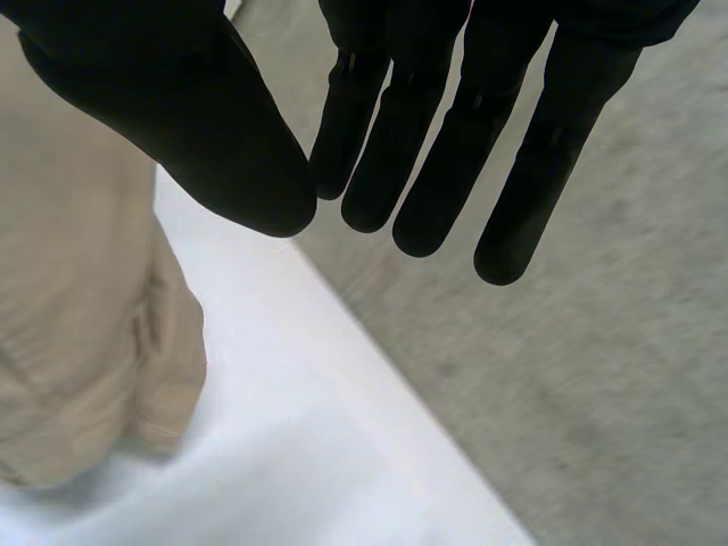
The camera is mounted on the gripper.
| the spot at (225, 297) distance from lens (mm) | 576 |
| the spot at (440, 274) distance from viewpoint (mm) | 709 |
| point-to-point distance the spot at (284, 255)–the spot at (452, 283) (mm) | 290 |
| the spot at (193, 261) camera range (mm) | 591 |
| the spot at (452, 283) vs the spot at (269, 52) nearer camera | spot at (452, 283) |
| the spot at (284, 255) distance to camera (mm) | 781 |
